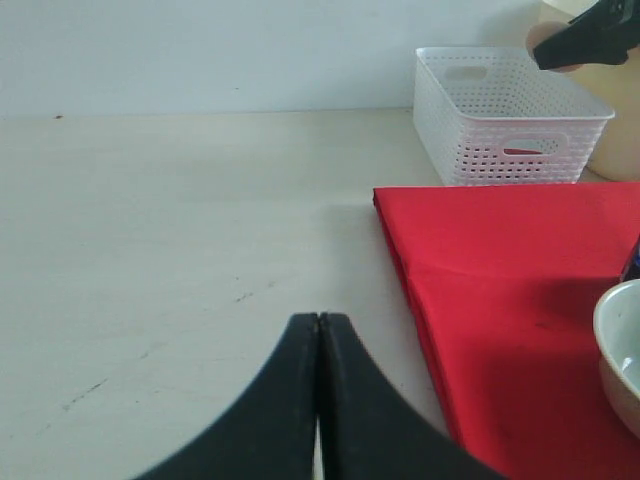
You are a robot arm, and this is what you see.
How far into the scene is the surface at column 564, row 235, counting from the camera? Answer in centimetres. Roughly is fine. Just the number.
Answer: 43
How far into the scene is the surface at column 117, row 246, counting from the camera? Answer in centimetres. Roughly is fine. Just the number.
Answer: 43
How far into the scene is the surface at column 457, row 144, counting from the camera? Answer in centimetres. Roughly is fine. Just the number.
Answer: 47
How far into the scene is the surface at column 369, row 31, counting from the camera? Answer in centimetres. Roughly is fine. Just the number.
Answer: 63
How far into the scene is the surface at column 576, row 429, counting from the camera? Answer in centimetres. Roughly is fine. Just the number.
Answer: 28
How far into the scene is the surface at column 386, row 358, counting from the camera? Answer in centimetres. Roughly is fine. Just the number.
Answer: 33
